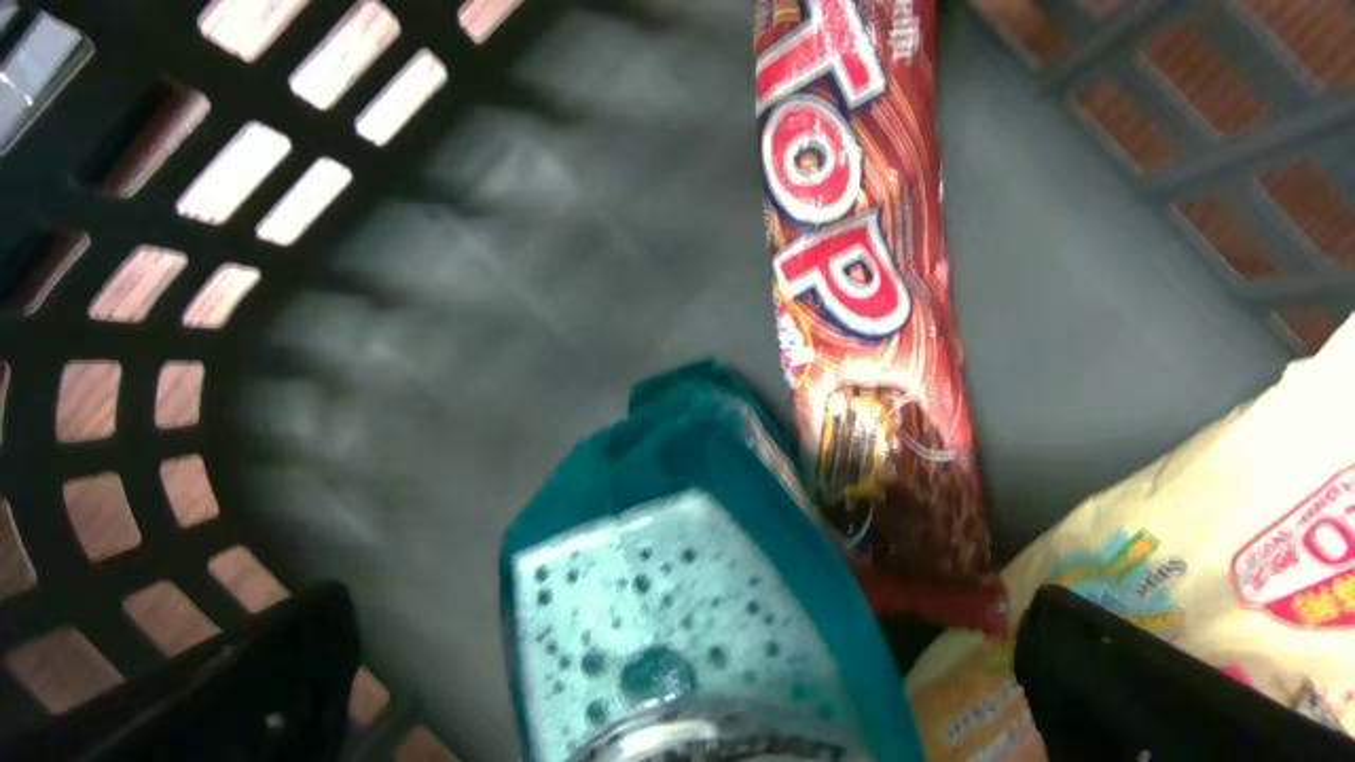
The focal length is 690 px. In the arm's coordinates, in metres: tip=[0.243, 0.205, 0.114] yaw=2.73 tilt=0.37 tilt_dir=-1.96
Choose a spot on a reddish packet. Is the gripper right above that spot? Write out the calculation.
Reddish packet: pixel (873, 352)
Going straight down, the gripper lands at: (681, 473)
Error right in the picture ≈ 0.048 m
Error up in the picture ≈ 0.035 m
Picture right, in the arm's axes = (cos(yaw), sin(yaw)) = (cos(2.73), sin(2.73)) = (-0.916, 0.400)
Picture up, in the arm's axes = (-sin(yaw), cos(yaw)) = (-0.400, -0.916)
Move = error right · picture right + error up · picture up = 0.048 · (-0.916, 0.400) + 0.035 · (-0.400, -0.916) = (-0.058, -0.013) m
Target = tip + move = (0.243, 0.205) + (-0.058, -0.013) = (0.185, 0.192) m
Distance to move = √((-0.058)² + (-0.013)²) = 0.059 m
Lined up (within 0.02 m)? 0.059 ≥ 0.02, so no
